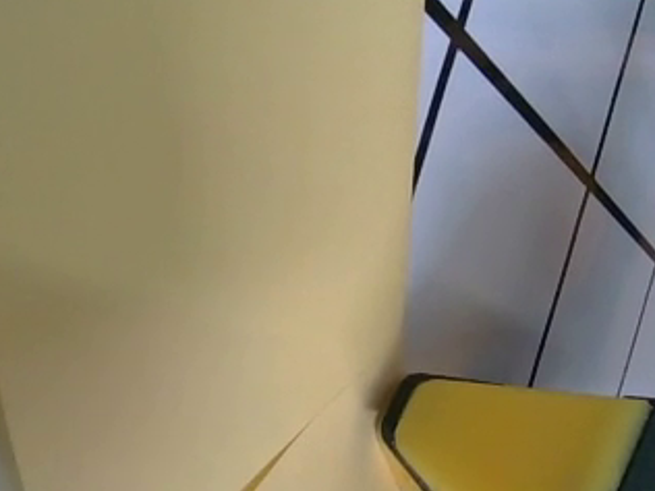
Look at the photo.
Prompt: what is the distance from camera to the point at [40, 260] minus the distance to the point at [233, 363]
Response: -0.032 metres

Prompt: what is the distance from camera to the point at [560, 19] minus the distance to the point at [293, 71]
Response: 0.084 metres

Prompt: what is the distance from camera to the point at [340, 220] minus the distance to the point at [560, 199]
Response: -0.092 metres

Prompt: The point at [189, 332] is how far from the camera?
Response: 0.116 metres

